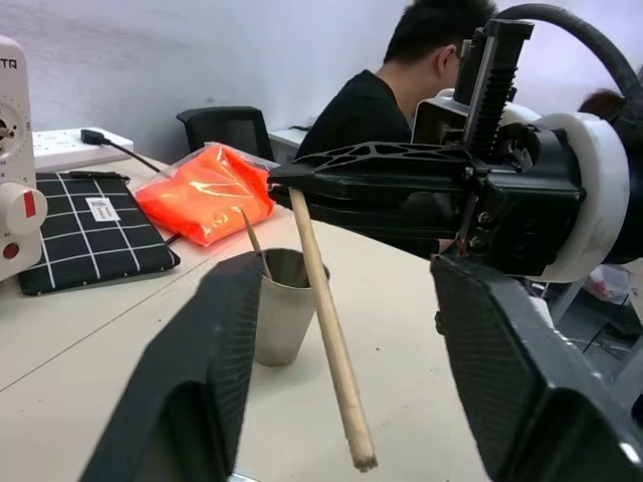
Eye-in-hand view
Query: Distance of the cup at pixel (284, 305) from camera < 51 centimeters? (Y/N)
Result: Y
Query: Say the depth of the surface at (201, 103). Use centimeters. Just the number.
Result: 108.8
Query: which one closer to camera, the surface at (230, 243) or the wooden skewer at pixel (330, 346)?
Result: wooden skewer at pixel (330, 346)
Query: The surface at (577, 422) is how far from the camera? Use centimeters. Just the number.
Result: 6.3
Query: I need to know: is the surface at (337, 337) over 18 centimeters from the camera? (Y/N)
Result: N
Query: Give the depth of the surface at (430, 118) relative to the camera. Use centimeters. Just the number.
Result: 19.5
